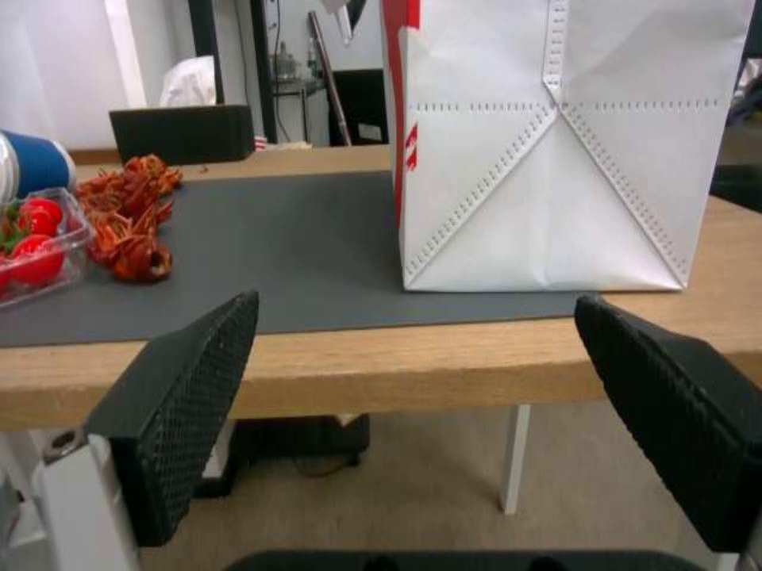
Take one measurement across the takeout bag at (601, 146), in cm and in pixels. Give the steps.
Actual size ~ 19.9 cm
Edges: (402, 146), (719, 146)
Size in the image = 719 - 402 = 317 px
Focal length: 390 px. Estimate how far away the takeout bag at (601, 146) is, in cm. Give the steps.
Depth = focal length * actual size / size in the image = 390 * 19.9 / 317 = 24.5 cm
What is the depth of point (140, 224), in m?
0.34
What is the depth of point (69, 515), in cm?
5.7
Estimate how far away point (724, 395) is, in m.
0.08
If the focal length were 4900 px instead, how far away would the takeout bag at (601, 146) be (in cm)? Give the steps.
Depth = focal length * actual size / size in the image = 4900 * 19.9 / 317 = 307.6 cm
